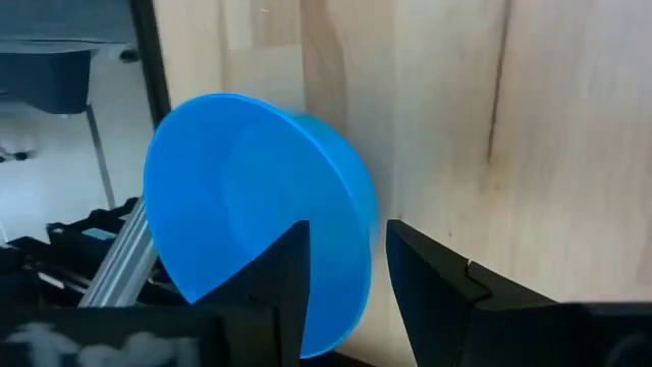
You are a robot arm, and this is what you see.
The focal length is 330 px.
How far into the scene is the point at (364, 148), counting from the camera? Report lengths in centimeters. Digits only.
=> 15.3
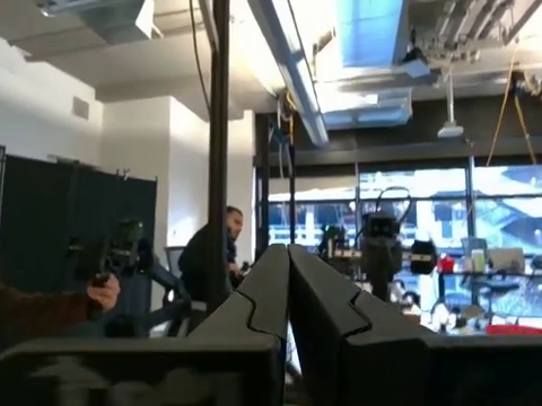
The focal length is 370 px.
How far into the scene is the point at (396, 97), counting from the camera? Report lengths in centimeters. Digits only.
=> 398.4
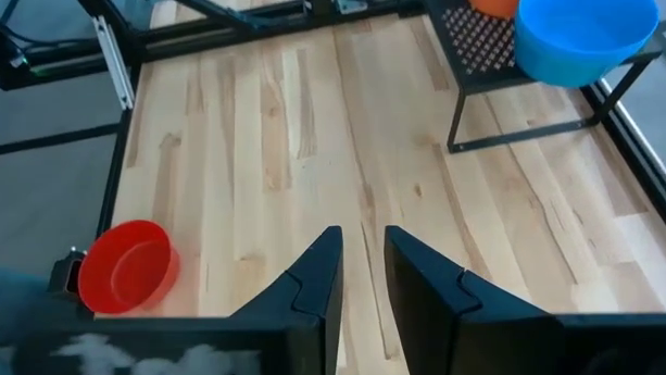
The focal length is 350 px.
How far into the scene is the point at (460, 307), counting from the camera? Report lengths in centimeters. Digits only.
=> 6.2
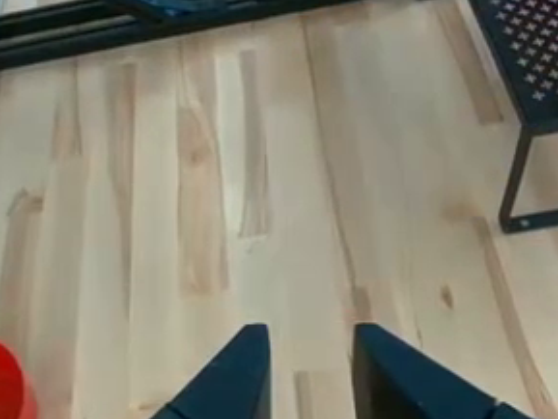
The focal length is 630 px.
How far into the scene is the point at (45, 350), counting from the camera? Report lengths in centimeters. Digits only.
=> 51.4
